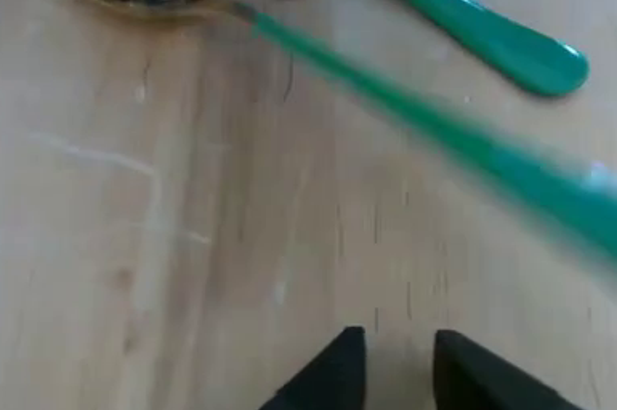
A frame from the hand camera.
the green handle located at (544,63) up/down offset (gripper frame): Up 6 centimeters.
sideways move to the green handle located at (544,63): Right 5 centimeters.
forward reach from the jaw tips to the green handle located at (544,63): 6 centimeters.
